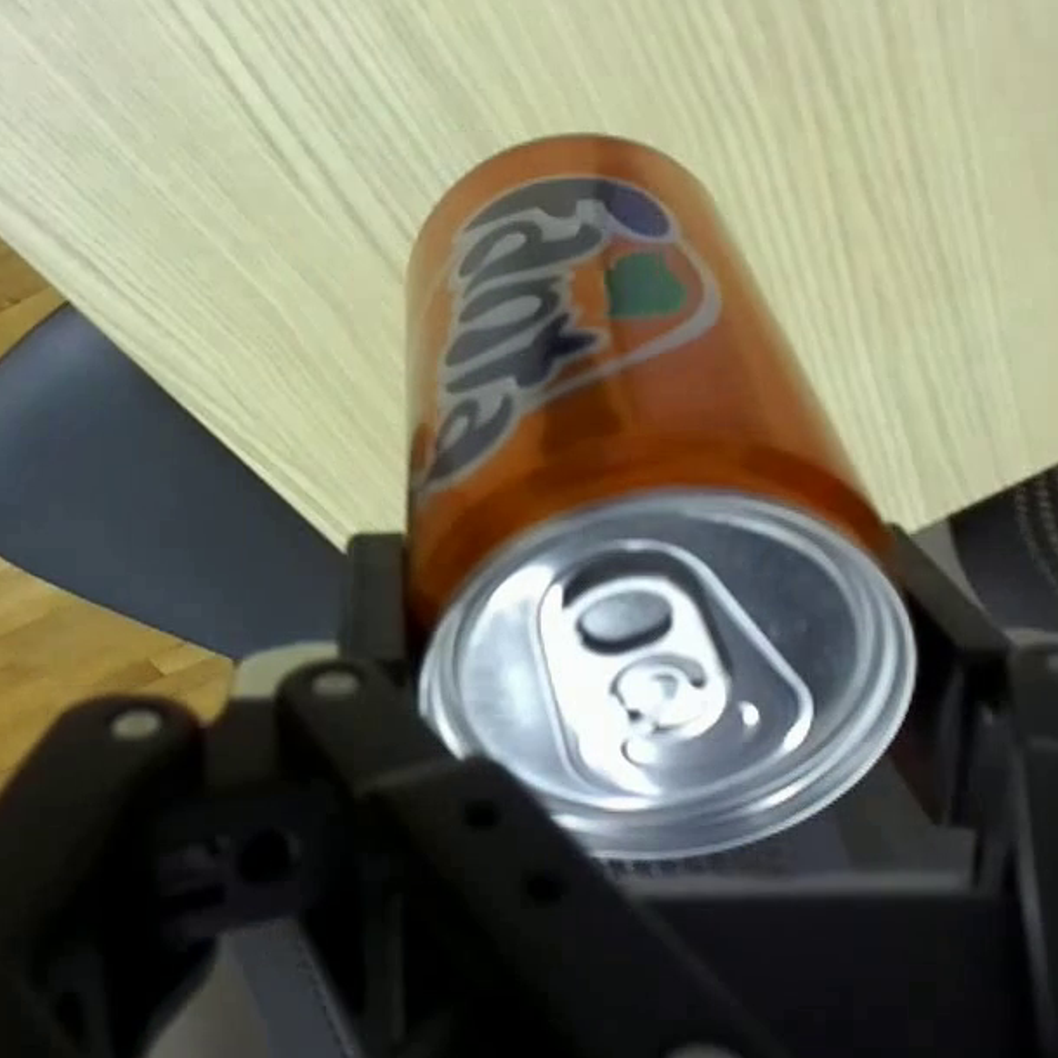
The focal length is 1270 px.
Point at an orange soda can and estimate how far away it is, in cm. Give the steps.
Location: (654, 602)
Opposite edges: (412, 613), (813, 400)
Apparent size = √((813 − 412)² + (613 − 400)²) = 454 px
Physical size ≈ 5.3 cm
Depth = focal length × physical size / apparent size = 1270 × 5.3 / 454 = 14.8 cm
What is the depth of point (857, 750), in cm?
14.1
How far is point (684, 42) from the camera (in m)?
0.435
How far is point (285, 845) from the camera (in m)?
0.114
